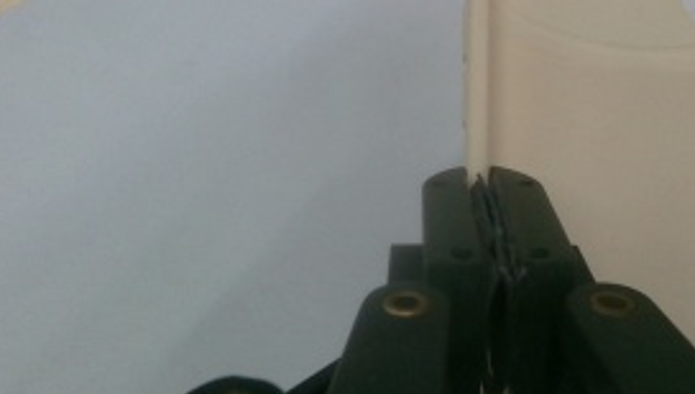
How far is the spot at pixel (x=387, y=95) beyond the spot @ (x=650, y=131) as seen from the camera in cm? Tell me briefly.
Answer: The spot at pixel (x=387, y=95) is 9.0 centimetres farther back.
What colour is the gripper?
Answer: The gripper is black.
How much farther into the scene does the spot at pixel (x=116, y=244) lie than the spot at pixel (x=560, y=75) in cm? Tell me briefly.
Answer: Around 6.8 centimetres deeper.
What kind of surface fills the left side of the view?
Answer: A plain, pale bluish-grey surface
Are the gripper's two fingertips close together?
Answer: Yes, the two fingertips are nearly touching.
